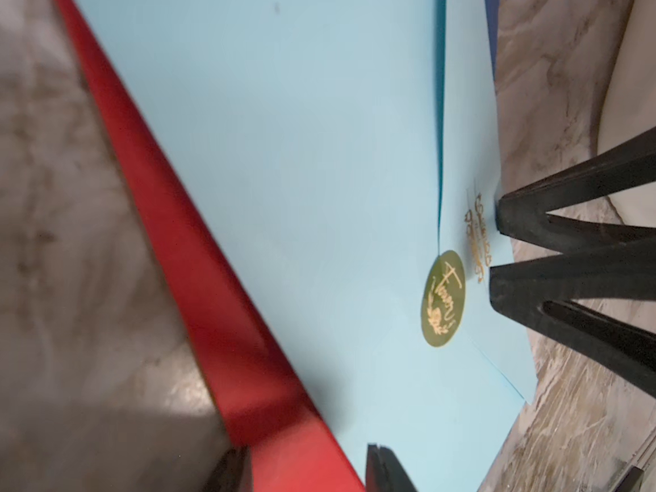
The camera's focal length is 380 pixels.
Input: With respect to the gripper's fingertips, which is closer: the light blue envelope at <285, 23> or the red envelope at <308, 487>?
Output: the red envelope
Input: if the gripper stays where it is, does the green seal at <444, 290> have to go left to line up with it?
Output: yes
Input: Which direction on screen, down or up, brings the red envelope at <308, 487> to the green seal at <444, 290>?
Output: up
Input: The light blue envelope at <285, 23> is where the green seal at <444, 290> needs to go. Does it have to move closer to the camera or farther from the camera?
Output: closer
